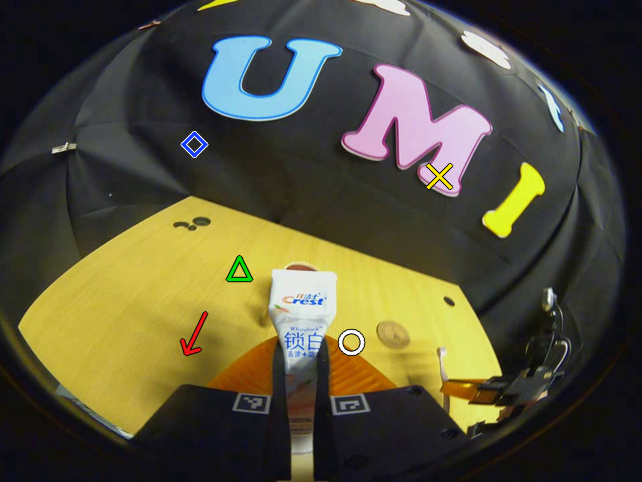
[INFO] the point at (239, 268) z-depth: 18 inches
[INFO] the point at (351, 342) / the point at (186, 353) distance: 12 inches
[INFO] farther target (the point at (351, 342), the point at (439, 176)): the point at (439, 176)
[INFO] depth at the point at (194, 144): 19 inches
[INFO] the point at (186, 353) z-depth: 9 inches
